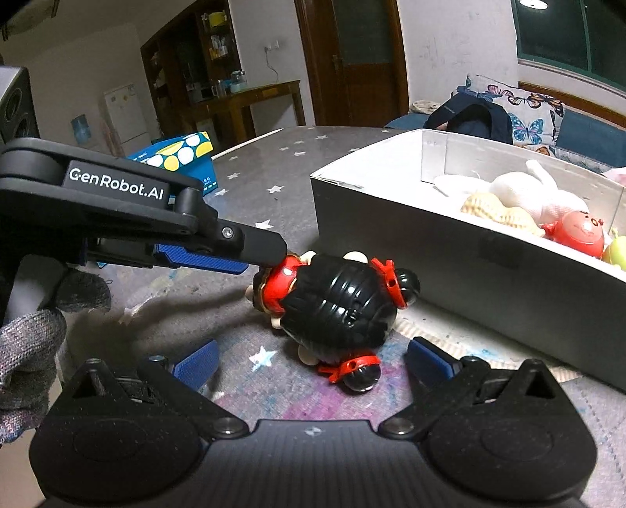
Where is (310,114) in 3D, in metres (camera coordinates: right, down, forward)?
(-0.022, -1.380, 2.314)

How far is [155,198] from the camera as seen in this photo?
85 millimetres

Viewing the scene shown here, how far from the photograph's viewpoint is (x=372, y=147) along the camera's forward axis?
24.2 centimetres

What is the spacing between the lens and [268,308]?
16.5 centimetres

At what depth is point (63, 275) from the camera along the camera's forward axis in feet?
0.32

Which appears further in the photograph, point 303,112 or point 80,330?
point 303,112

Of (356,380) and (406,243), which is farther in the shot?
(406,243)

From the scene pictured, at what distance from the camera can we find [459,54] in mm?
1297

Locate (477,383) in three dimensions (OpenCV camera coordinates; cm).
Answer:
(4.9, 3.3, 7.1)

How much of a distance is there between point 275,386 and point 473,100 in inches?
50.81

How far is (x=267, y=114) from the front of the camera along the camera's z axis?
2568 millimetres

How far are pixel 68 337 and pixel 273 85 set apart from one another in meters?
2.37

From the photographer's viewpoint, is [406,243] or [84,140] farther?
[84,140]

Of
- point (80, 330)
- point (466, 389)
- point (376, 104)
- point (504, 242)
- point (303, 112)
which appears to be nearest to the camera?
point (466, 389)

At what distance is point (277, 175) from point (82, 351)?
1.135 feet

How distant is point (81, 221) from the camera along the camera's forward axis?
0.08 metres

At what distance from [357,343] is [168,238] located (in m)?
0.10

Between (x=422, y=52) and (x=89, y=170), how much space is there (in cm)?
213.6

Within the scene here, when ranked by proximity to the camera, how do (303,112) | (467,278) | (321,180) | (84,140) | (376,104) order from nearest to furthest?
(467,278), (321,180), (376,104), (303,112), (84,140)

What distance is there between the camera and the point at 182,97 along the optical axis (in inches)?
132.94

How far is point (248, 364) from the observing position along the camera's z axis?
6.63 inches

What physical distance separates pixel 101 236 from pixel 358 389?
14.0cm

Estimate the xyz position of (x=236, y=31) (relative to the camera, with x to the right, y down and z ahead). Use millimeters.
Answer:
(-759, -2373, 2086)
